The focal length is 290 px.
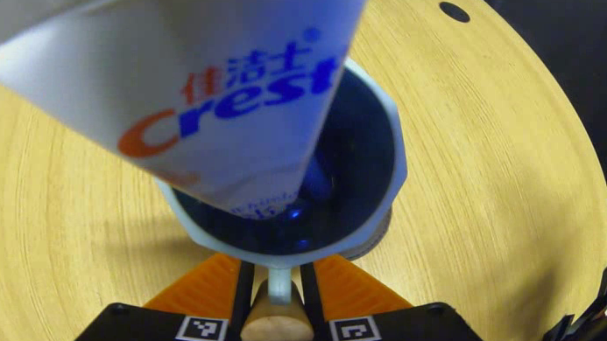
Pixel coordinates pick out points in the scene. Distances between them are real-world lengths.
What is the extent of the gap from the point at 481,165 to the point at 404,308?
0.200m

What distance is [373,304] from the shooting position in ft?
0.297

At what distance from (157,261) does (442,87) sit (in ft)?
1.029

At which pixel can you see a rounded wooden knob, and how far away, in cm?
[277,330], 7.4 cm

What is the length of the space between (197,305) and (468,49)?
1.272 ft

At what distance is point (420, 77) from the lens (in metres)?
0.254

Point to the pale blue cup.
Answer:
[385, 157]

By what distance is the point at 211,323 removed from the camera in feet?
0.246

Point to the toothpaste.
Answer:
(183, 52)

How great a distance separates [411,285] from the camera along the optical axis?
0.613ft

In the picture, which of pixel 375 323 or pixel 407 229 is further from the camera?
pixel 407 229

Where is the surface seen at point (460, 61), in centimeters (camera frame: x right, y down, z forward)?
(19.1, -13.5, 27.1)

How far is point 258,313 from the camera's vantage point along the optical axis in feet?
0.276

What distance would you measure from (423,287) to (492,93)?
0.808ft

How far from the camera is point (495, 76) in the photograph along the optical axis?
10.69 inches

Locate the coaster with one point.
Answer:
(377,238)

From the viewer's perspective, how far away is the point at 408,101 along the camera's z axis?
0.794 ft

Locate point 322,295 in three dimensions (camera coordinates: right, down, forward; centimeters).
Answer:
(0.9, 5.6, 9.9)

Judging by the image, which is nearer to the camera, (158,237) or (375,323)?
(375,323)

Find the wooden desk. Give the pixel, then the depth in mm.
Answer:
(497, 157), 232 mm

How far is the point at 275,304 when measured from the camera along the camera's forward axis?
0.093 meters

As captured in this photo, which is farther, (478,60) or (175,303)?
(478,60)
